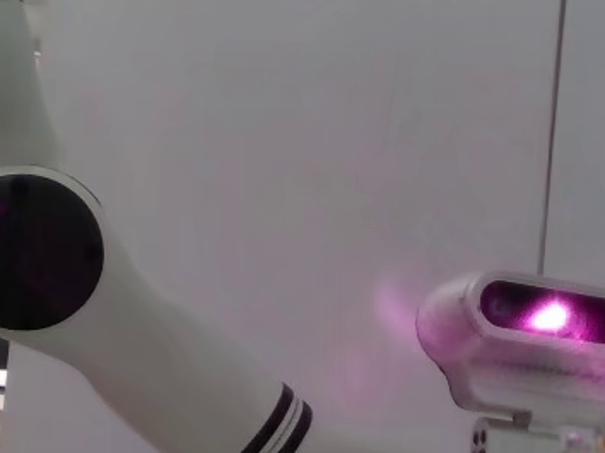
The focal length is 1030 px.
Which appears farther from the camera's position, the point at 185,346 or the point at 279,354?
the point at 279,354

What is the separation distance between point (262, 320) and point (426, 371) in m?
0.125

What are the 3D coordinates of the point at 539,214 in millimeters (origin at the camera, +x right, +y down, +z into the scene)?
(170, -9, 744)

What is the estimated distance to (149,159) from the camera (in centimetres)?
77.9

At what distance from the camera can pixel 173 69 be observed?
0.782 meters

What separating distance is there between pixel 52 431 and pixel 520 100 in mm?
423

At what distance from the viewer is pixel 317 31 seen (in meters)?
0.772

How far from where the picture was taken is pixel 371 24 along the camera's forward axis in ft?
2.520

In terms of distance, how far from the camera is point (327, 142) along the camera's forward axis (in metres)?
0.766

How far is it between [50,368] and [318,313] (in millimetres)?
206

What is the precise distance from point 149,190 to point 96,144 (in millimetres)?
54

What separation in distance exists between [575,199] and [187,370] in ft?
1.367

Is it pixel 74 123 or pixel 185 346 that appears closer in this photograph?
pixel 185 346

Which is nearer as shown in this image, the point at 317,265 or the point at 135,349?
the point at 135,349

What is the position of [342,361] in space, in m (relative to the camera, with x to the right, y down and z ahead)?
(0.029, 0.098, 0.750)

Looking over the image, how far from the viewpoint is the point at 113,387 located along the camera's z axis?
0.407 m

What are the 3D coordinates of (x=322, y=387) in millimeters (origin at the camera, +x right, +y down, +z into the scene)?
(14, 117, 750)

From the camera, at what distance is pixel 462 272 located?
74.8 centimetres

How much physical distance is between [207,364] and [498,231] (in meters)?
0.379

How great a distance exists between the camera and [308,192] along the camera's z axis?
2.507ft

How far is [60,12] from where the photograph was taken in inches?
31.30
